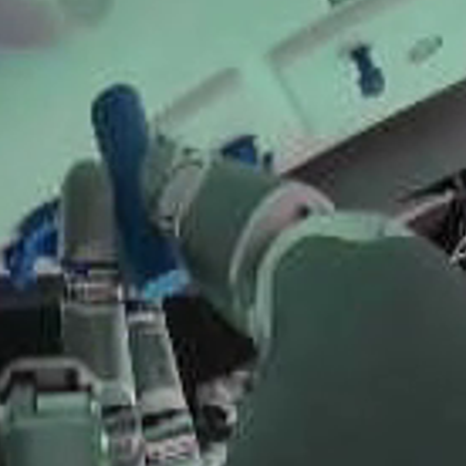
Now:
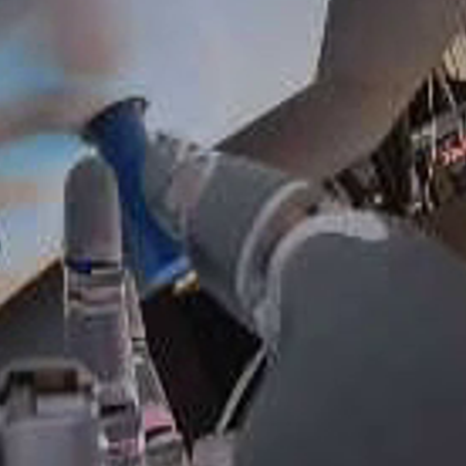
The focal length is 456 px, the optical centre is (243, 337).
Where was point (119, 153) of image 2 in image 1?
moved
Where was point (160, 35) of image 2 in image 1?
[457, 8]
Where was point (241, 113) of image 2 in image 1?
[465, 68]
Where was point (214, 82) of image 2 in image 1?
[463, 42]
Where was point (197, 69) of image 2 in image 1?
[461, 32]
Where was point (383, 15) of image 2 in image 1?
out of view
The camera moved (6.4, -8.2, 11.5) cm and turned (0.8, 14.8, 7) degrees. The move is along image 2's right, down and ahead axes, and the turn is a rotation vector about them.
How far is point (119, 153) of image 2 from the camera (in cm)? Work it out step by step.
Same point in image 1: it moved, so can't triangulate
Depth ≈ 12.2 cm
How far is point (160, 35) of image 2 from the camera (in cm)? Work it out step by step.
Same point in image 1: (457, 8)
Lens distortion: too large to triangulate
Depth ≈ 11.4 cm
